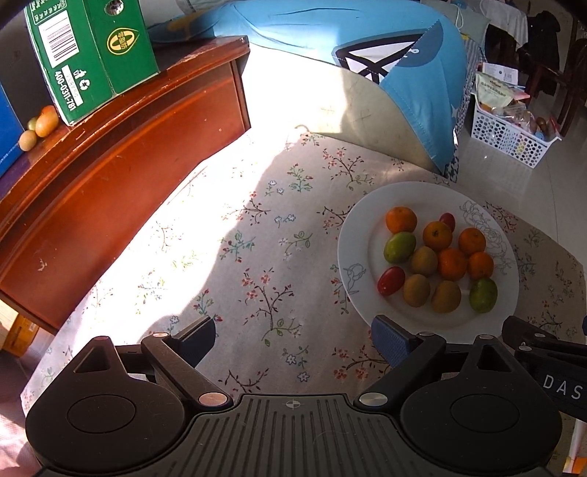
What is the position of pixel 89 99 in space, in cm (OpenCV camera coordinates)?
(-20.1, -15.1, 18.0)

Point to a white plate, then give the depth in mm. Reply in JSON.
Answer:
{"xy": [352, 264], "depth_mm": 253}

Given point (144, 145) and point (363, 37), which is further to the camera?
point (144, 145)

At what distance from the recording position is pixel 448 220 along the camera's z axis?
26.0cm

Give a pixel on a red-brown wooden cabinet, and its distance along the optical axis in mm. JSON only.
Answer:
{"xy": [109, 165], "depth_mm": 252}

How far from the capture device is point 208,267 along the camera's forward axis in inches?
11.17

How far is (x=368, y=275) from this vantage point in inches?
9.80

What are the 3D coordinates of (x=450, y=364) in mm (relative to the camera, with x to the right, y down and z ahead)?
(56, 40, 82)

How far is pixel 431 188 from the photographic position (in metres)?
0.293

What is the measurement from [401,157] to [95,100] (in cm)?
37.4

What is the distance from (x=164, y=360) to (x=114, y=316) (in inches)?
9.53

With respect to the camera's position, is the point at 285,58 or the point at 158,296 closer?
the point at 158,296

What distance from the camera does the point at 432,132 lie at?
281mm

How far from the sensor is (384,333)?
127mm

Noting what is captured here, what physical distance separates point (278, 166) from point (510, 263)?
1.030ft

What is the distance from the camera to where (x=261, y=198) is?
328 millimetres

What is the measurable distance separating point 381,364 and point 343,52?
0.340 m

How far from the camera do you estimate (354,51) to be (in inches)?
9.97

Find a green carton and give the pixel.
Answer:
[91, 51]

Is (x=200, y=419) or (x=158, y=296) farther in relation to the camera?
(x=158, y=296)
